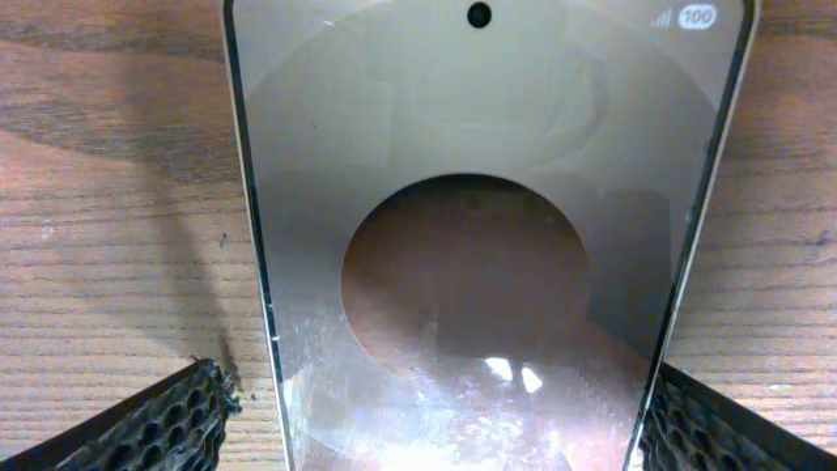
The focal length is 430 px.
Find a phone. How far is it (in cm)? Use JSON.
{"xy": [480, 138], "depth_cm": 6.6}
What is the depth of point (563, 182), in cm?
6.9
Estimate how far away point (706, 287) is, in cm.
8.6
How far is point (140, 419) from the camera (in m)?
0.071
